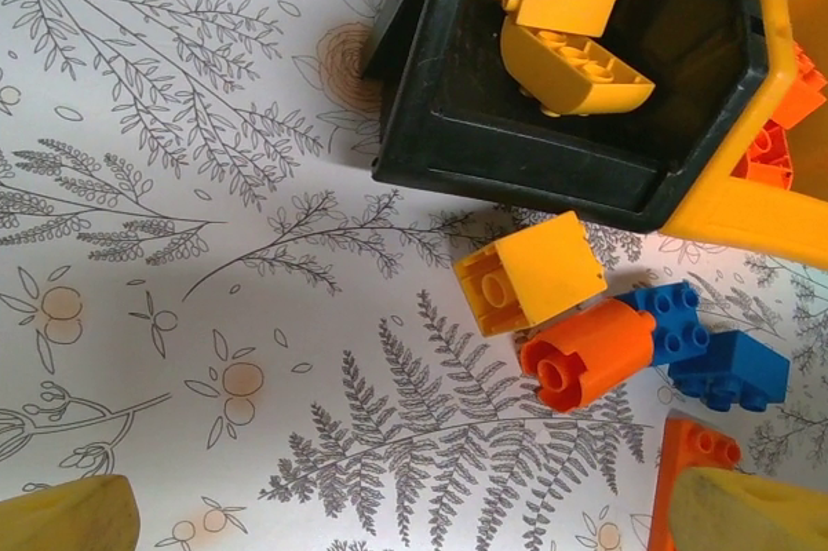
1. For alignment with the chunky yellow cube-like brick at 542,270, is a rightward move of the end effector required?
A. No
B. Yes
B
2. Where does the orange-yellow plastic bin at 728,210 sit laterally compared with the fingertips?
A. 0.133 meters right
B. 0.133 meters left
A
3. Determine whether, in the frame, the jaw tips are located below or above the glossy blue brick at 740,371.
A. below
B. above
A
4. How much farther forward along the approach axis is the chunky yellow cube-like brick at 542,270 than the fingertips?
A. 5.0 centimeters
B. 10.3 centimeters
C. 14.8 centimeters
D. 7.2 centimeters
B
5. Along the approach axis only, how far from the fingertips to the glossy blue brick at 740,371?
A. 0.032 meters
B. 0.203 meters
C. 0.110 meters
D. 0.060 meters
C
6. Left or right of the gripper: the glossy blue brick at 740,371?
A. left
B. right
B
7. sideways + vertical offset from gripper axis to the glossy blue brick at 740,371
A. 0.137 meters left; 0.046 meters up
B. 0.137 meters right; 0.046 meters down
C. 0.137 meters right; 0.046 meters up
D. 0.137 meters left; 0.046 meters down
B
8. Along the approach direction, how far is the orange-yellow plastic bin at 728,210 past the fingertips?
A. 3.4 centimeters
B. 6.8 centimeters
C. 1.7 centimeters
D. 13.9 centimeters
D
